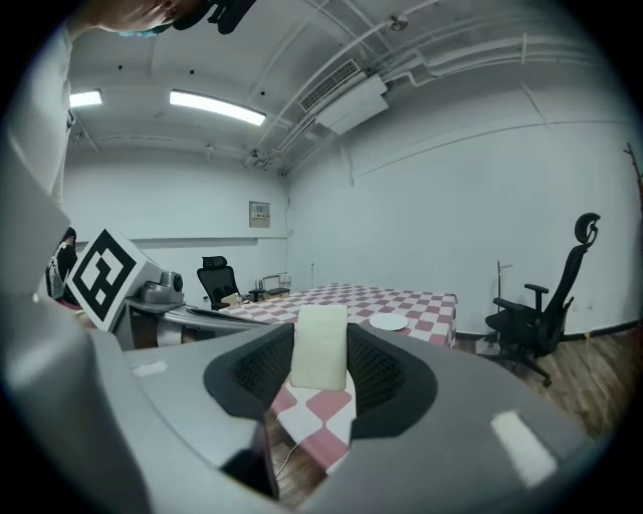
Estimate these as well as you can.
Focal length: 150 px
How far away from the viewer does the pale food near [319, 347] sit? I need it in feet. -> 0.3 feet
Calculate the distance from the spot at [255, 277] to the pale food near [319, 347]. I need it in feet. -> 10.4 feet
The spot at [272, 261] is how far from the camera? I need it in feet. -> 10.4 feet
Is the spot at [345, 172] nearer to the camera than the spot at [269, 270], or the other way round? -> The spot at [345, 172]
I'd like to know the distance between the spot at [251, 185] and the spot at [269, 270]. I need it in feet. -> 6.0 feet
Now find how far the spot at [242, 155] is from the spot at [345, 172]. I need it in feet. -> 6.7 feet
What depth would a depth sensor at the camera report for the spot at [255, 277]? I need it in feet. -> 9.6 feet
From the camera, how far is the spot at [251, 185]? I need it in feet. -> 9.3 feet
